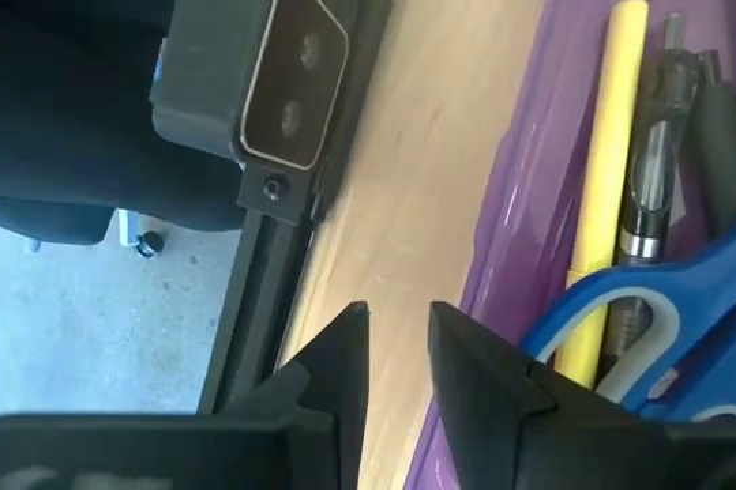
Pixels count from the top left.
From the fingertips, the distance to the scissors at (x=720, y=297) comes to 2.8 inches.
The separation between the fingertips and the yellow pencil at (x=578, y=354) measures 1.7 inches.
